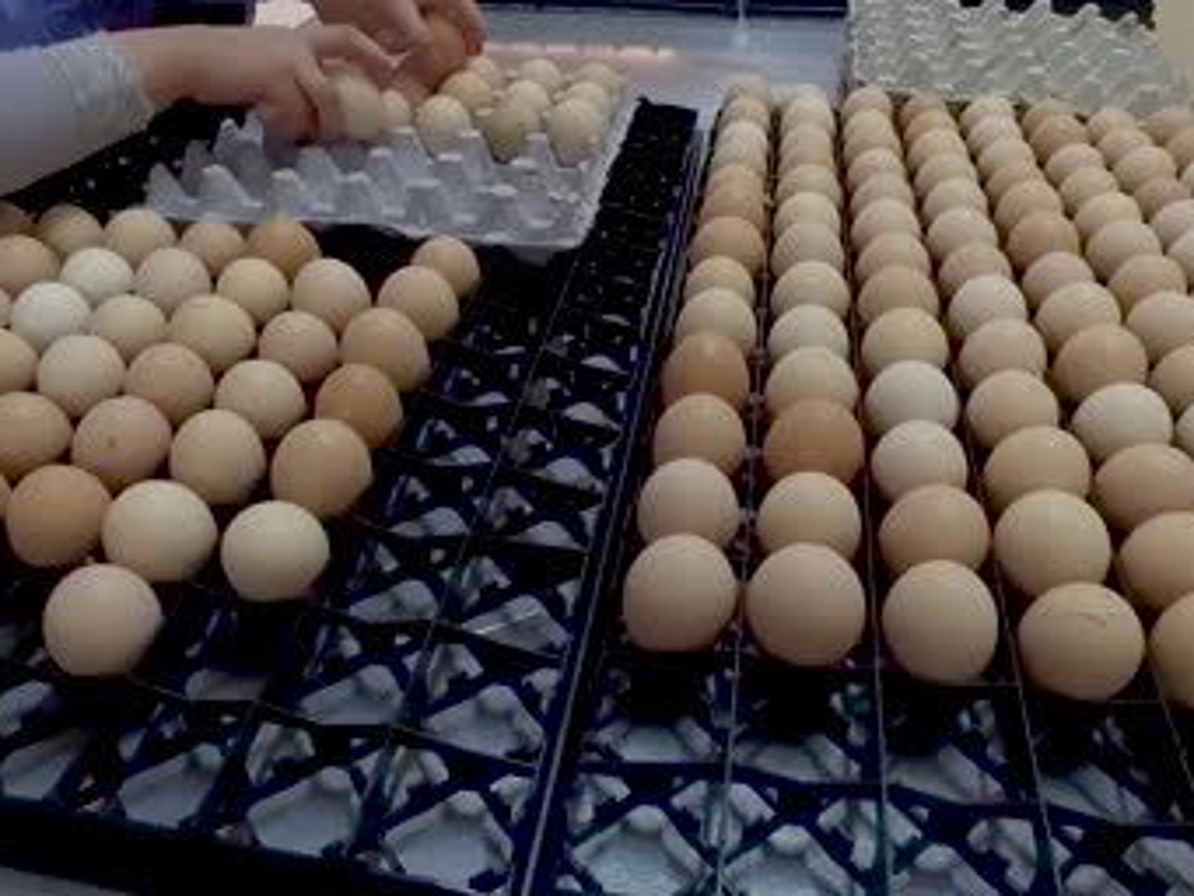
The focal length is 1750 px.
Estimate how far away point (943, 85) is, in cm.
116.5
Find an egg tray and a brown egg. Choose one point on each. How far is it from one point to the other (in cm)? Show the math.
Egg tray: pixel (393, 187), depth ≈ 96.9 cm
Brown egg: pixel (1181, 558), depth ≈ 71.2 cm
Difference in the image plane ≈ 39.8 cm
Depth difference = 96.9 - 71.2 = 25.7 cm
Distance = √(difference in the image plane² + depth difference²) = √(39.8² + 25.7²) = 47.4 cm
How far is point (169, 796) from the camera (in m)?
0.672
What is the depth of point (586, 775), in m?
0.669
